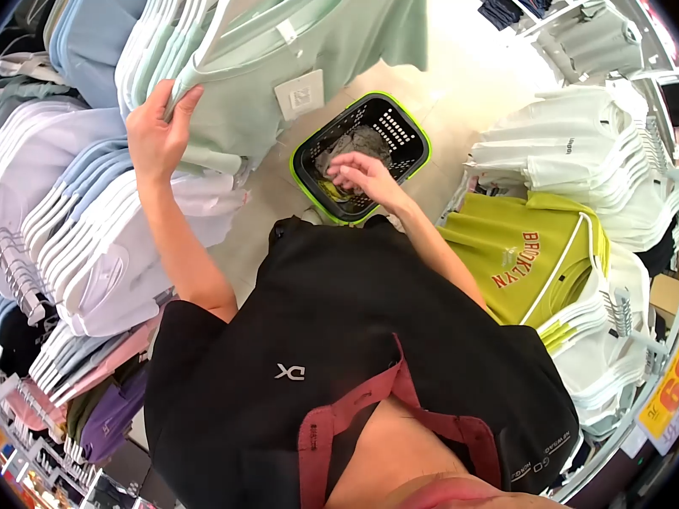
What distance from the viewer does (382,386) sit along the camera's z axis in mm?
178

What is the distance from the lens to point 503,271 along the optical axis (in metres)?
0.695

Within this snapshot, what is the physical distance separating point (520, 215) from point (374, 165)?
0.648 meters

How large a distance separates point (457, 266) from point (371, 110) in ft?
3.605

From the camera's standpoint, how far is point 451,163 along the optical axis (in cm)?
147.0

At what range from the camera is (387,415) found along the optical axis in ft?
0.567

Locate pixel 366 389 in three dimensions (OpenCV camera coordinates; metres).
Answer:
(0.020, 0.097, 0.170)

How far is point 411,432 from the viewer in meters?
0.159

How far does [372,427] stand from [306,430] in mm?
62

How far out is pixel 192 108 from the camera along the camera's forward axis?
0.637 ft

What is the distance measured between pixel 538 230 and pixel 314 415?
2.705 ft

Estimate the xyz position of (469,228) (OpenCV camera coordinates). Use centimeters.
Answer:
(50.5, -10.1, 92.5)

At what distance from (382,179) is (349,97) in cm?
141.1

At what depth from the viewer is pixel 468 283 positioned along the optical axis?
39.9 cm

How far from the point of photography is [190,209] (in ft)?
1.595

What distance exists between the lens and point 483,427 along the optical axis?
0.128m

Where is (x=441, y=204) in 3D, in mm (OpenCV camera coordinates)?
(633, -307, 1513)
